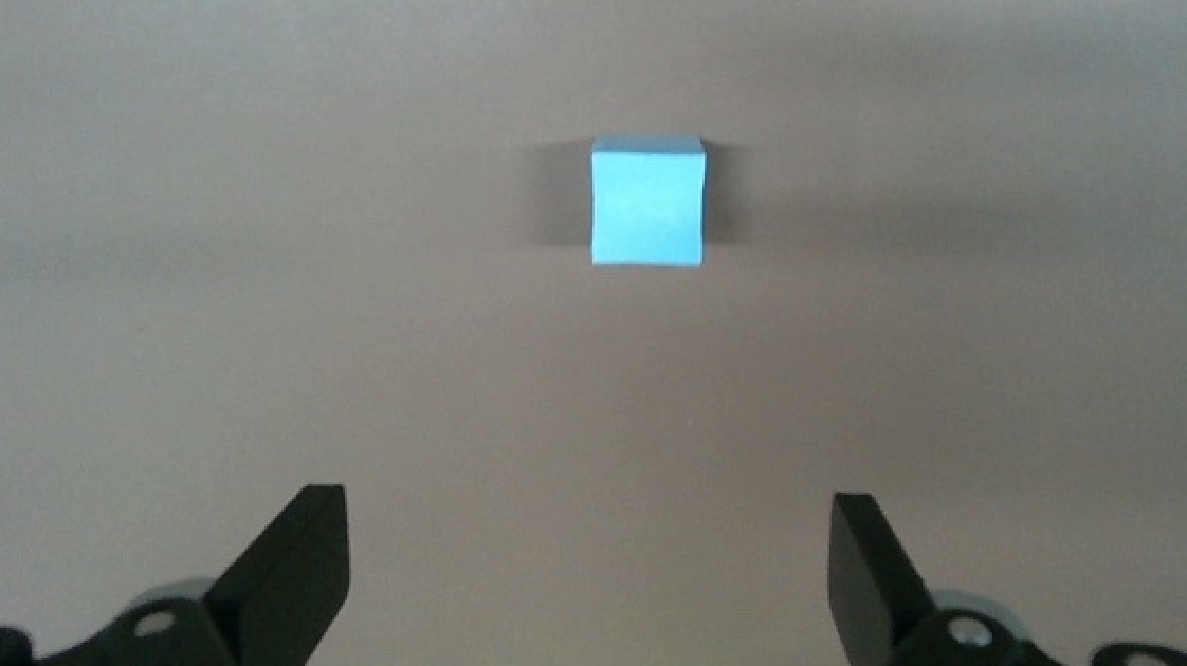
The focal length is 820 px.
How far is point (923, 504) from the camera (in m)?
0.543
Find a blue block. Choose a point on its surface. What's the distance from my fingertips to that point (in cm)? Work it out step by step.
Where the fingertips would meet: pixel (589, 538), depth ≈ 16.4 cm
Blue block: pixel (646, 178), depth ≈ 42.6 cm
Forward = object depth − fingertip depth = 42.6 − 16.4 = 26.2 cm
Right of the fingertips ≈ 1.3 cm
Down from the fingertips ≈ -8.8 cm
Straight-line distance = √(forward² + right² + down²) = √(26.2² + 1.3² + (-8.8)²) = 27.7 cm
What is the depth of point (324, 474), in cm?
54.1
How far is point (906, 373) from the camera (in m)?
0.519
